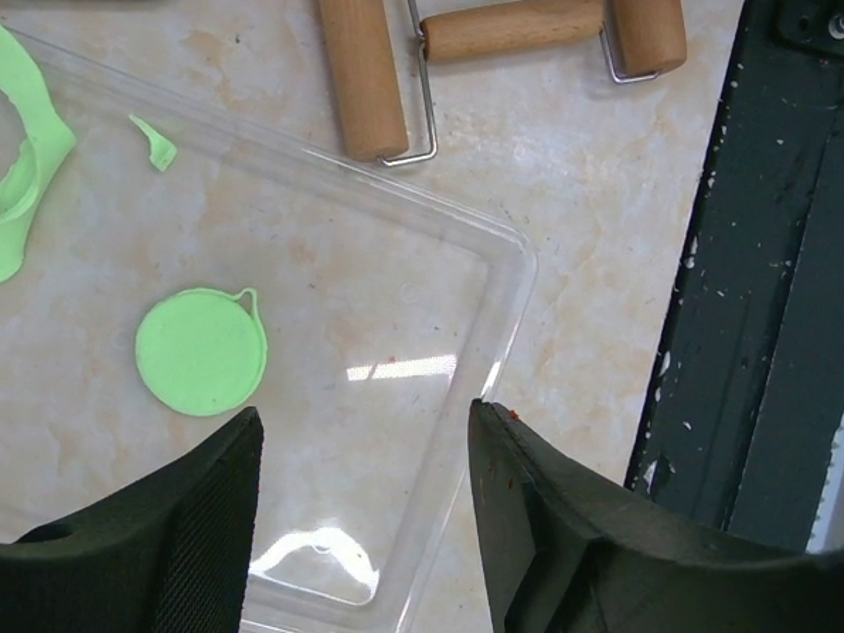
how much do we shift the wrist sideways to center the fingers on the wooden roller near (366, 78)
left: 0.004 m
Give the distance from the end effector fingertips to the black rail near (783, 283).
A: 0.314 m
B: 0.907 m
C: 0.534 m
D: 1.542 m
A
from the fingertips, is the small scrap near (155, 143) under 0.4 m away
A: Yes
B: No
A
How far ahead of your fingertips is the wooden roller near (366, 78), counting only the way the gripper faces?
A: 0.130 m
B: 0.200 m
B
